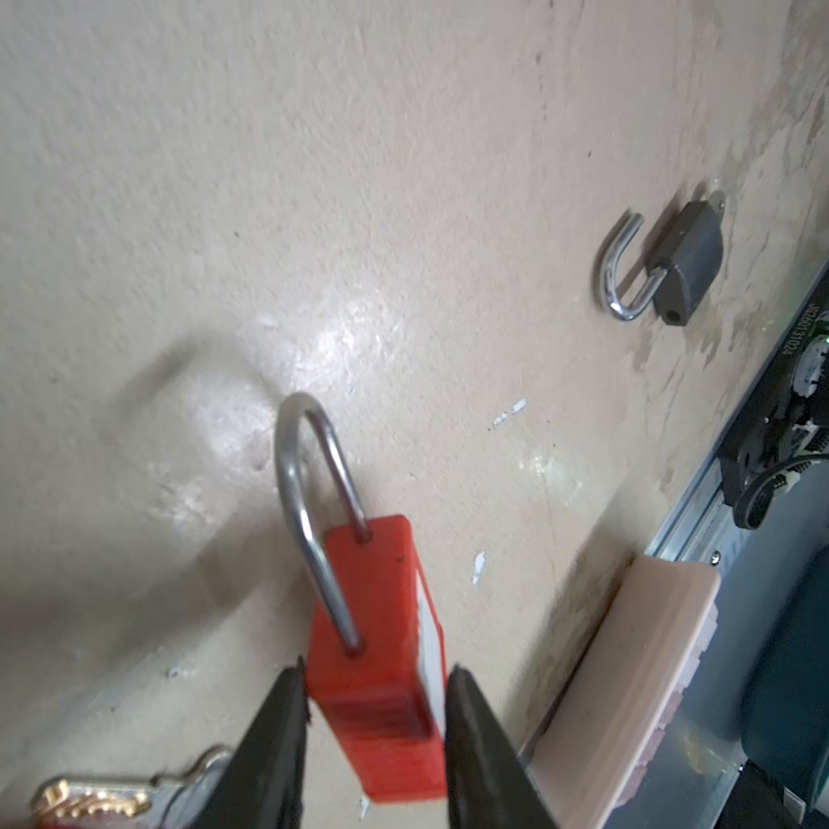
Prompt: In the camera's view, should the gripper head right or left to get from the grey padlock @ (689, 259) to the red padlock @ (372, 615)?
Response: Left.

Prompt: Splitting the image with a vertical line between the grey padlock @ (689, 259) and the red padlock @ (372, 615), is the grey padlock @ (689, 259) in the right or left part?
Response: Right.

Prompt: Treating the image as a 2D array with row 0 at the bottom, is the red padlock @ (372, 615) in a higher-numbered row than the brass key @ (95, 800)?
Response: Yes.

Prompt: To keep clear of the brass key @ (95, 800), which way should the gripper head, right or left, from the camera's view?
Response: Right.

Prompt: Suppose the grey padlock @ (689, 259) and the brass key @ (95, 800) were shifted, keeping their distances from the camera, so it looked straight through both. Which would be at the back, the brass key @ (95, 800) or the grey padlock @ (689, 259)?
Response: The grey padlock.

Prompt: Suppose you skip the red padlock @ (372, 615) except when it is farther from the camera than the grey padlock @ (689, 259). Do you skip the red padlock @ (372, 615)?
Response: Yes.

